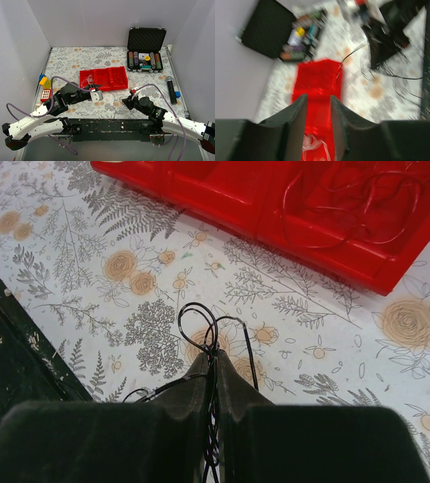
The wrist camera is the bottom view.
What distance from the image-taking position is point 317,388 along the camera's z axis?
0.698 ft

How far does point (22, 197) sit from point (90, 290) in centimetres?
22.5

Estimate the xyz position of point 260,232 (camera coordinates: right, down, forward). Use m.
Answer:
(0.041, -0.083, 0.235)

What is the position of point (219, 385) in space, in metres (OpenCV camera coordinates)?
(0.001, 0.022, 0.095)

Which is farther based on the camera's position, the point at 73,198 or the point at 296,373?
the point at 73,198

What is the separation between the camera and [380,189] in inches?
10.15

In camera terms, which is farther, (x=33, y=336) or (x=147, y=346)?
(x=33, y=336)

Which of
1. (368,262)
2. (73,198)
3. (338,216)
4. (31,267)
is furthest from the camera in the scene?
(73,198)

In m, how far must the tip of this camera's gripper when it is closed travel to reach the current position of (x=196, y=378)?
0.048

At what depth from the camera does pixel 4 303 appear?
32.6 cm

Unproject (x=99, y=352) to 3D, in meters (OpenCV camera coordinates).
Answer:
(-0.117, 0.027, 0.267)

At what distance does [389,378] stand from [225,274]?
6.65 inches

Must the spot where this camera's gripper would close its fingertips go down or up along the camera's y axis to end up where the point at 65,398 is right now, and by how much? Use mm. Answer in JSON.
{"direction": "down", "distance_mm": 55}

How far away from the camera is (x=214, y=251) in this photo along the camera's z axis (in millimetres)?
279

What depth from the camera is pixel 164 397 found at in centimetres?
8.3

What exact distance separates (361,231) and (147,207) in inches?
9.41

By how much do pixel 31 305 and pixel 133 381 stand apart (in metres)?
0.172

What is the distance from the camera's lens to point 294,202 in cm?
23.7

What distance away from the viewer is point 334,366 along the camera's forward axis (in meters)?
0.216

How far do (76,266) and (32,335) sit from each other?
0.313ft

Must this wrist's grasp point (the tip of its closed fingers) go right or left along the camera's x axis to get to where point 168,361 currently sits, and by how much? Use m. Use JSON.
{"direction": "left", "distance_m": 0.043}

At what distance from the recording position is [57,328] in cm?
28.8

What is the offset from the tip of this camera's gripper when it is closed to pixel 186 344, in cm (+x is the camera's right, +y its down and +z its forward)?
(-2.5, -0.1, 10.1)

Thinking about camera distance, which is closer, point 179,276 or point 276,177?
point 276,177

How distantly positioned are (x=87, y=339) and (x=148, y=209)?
17.1 cm

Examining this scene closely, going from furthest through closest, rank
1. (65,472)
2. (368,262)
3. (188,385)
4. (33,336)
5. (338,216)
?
(33,336) > (338,216) > (368,262) > (188,385) > (65,472)

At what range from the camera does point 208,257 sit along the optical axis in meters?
0.278
